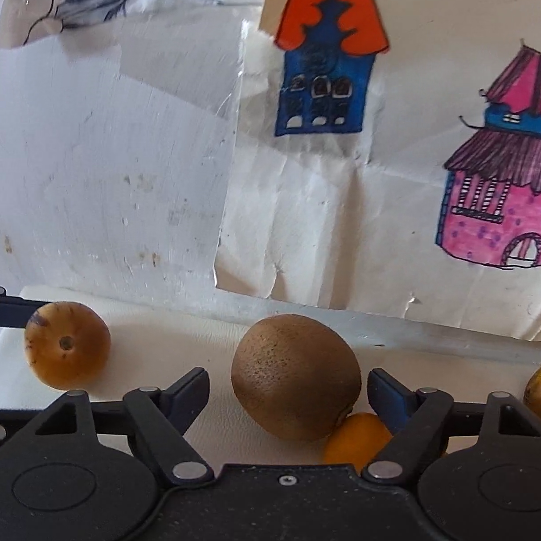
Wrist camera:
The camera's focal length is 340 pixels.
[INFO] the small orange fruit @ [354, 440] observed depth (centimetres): 12.8
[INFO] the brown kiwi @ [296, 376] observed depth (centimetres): 11.6
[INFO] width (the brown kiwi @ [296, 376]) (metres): 0.051
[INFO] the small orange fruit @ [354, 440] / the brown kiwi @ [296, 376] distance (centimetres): 4.2
